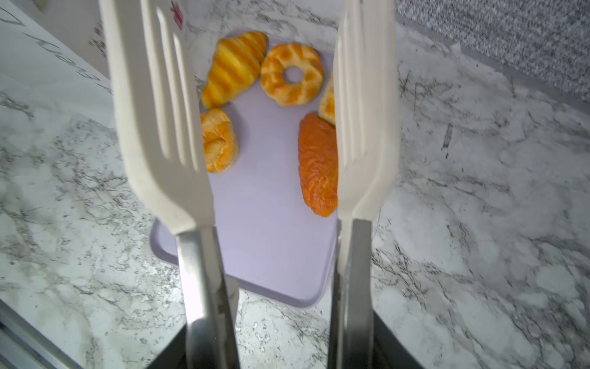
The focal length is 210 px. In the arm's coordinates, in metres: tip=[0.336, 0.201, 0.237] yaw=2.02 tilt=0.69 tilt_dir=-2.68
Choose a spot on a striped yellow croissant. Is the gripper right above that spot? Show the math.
Striped yellow croissant: at (240, 51)
Spot straight below the gripper: (286, 248)
Error right in the picture: about -0.067 m
Error up in the picture: about 0.275 m
Picture right, in the arm's axes = (cos(yaw), sin(yaw)) = (cos(2.02), sin(2.02)) = (-0.434, 0.901)
Picture up, in the arm's axes = (-sin(yaw), cos(yaw)) = (-0.901, -0.434)
Move = error right * picture right + error up * picture up = -0.067 * (-0.434, 0.901) + 0.275 * (-0.901, -0.434) = (-0.219, -0.180) m
Goal = tip + move = (0.336, 0.201) + (-0.219, -0.180) = (0.117, 0.021) m
Distance to move = sqrt((-0.219)^2 + (-0.180)^2) = 0.283 m
Lined up (within 0.02 m)? 0.283 >= 0.02, so no
